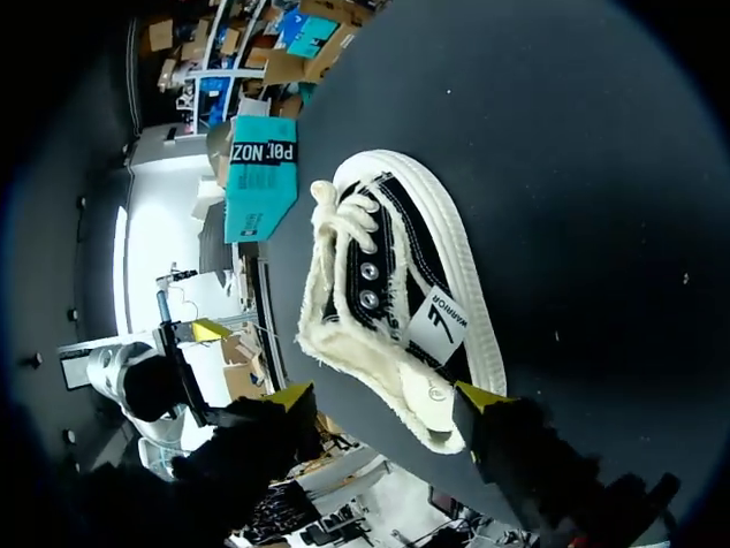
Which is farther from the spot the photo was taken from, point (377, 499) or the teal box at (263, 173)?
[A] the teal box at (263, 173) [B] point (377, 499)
[B]
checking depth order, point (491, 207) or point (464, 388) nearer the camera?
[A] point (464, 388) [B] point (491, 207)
[A]
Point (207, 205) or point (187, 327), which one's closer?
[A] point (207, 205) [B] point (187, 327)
[B]
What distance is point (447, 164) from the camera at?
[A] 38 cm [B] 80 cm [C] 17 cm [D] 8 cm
[C]
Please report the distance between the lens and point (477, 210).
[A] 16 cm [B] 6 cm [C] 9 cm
[A]
